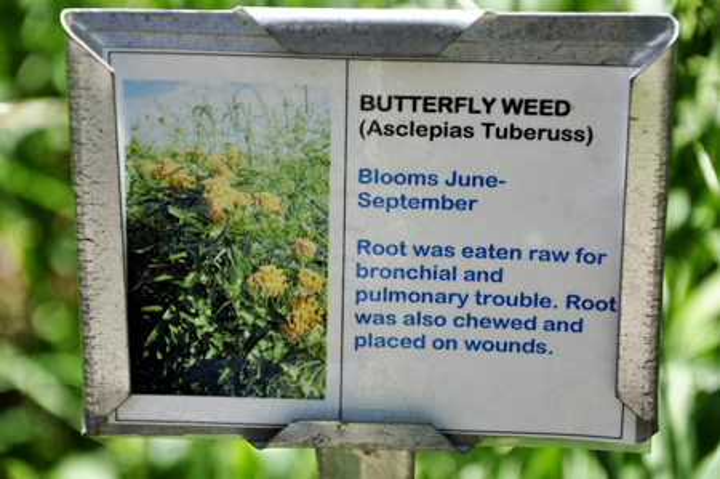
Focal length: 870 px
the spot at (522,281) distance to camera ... 9 in
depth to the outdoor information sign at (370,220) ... 9 in
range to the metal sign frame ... 9 in
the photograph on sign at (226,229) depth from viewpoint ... 9 in
